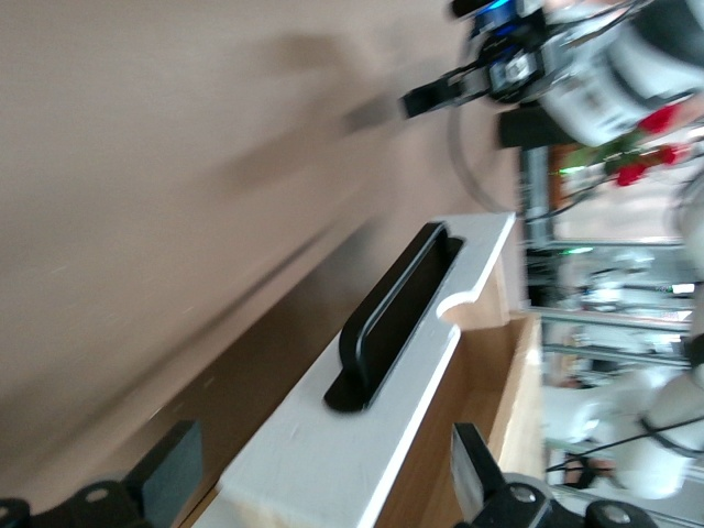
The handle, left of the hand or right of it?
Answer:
Right.
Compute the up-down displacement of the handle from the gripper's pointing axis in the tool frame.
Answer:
Up 0.019 m.
